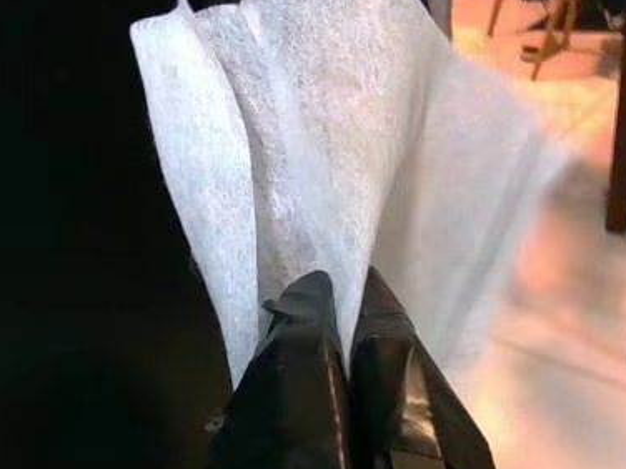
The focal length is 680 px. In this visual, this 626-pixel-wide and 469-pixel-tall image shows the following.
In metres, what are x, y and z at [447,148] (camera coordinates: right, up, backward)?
(0.025, 0.016, -0.131)

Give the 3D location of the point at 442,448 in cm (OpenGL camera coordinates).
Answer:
(1.2, -2.1, -6.7)

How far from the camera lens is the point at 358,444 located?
6.7 centimetres

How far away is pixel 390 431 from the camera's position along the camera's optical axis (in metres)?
0.067

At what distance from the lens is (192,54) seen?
0.352 ft

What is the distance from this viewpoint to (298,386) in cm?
7.0

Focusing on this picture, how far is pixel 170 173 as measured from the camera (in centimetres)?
10.6

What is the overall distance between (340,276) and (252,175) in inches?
0.88

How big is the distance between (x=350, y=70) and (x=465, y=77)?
0.109 feet

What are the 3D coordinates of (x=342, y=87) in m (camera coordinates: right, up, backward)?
(0.005, 0.024, -0.109)

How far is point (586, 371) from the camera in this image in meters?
1.157

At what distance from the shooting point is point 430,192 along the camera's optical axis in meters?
0.130

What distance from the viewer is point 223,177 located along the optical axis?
10.1 centimetres

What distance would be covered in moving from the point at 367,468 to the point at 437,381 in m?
0.013

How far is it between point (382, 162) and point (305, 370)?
1.75 inches

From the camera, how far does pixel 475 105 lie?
0.437 feet
